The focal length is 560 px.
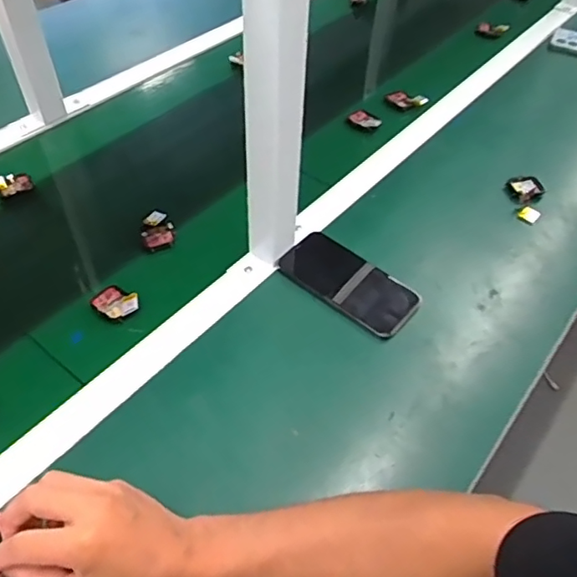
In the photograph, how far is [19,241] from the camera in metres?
1.23

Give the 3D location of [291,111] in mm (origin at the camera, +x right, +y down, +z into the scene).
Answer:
(3, -161, 507)

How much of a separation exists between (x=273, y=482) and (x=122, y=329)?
227mm

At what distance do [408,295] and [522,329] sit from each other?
12.3 centimetres

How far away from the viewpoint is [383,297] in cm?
60.3

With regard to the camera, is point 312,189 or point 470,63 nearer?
point 312,189

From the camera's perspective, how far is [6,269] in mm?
1243

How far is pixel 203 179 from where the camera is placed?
0.97 meters

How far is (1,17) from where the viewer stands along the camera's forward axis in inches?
27.43

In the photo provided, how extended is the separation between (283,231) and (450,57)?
64.8 cm

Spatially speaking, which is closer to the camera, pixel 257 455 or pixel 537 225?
pixel 257 455

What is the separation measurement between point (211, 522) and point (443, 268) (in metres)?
0.38

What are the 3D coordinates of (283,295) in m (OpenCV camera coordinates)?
(-0.005, 0.008, 0.608)

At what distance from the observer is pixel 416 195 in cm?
71.5

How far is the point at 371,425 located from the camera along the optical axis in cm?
52.2

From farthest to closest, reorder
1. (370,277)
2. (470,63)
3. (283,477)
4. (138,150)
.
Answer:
1. (470,63)
2. (138,150)
3. (370,277)
4. (283,477)

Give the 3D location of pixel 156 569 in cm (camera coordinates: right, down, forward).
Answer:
(-8.9, 19.0, 37.6)

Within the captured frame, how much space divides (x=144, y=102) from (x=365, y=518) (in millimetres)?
680

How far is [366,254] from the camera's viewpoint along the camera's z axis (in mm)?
652

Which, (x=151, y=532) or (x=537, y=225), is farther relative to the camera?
(x=537, y=225)

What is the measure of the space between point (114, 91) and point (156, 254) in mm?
322

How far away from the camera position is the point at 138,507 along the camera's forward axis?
393 mm

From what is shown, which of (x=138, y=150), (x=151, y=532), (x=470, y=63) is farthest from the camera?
(x=470, y=63)
